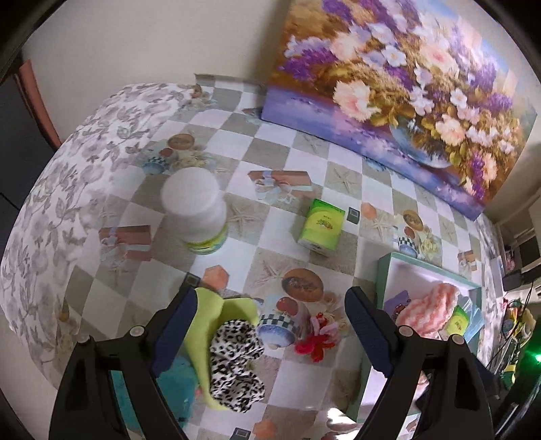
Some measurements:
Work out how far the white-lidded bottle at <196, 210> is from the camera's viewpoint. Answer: 0.157 meters
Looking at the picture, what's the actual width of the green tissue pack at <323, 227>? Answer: 0.050 meters
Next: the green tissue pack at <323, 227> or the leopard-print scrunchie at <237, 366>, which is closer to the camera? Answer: the leopard-print scrunchie
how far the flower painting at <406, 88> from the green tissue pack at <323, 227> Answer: 0.297 meters
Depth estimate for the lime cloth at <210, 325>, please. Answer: 0.182 meters
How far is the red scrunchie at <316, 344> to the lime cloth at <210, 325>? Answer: 0.118 meters
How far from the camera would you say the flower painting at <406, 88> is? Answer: 0.236 meters
